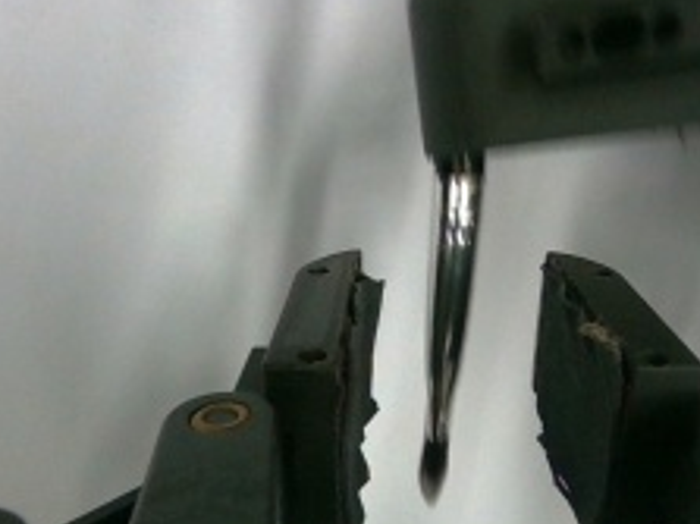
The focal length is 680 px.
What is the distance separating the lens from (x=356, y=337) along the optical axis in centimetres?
9.2

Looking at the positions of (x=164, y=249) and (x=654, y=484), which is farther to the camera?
(x=164, y=249)

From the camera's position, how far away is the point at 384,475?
0.173 m

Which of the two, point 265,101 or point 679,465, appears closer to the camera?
point 679,465

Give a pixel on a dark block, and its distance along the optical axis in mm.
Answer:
[588,54], 83 mm

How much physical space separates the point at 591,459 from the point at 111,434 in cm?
12.4

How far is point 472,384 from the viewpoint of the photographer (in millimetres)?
172

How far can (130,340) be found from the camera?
166 mm

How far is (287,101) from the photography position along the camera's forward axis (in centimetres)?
16.4

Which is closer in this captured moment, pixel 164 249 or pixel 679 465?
pixel 679 465

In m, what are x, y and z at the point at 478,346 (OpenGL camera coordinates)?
(0.033, -0.022, -0.171)

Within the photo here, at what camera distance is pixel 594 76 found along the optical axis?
0.273 ft

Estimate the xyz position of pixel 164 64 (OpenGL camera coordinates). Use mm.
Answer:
(-42, 45, -161)

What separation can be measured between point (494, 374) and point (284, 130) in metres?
0.080

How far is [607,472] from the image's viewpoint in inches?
3.07

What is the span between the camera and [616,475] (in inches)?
3.06

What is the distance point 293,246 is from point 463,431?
2.53 inches

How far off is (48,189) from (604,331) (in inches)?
5.16
